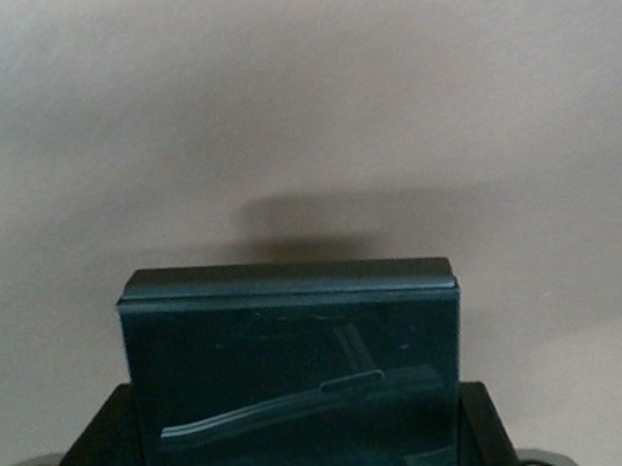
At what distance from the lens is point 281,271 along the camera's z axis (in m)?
0.141

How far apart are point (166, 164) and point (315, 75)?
0.047 meters

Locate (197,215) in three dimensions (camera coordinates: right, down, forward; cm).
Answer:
(-3.1, -0.5, 17.7)

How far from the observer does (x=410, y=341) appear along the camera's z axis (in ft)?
0.444

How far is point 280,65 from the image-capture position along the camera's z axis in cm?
15.9

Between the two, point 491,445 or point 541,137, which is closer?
point 491,445

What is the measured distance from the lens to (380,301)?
0.435ft

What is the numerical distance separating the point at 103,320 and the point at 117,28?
0.281 ft

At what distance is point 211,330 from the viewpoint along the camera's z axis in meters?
0.137

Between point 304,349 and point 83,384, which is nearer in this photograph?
point 304,349

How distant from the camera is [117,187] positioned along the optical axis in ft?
0.572

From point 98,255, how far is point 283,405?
0.075m

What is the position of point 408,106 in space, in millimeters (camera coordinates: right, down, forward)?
(26, -33, 162)

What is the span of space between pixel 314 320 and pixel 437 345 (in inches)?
1.05

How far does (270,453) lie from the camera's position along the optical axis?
14.7 centimetres

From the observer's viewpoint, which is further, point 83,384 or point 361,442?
point 83,384

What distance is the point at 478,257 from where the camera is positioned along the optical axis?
0.180 metres

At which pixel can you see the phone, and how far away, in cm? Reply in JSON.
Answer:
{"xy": [293, 408], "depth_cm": 14.3}
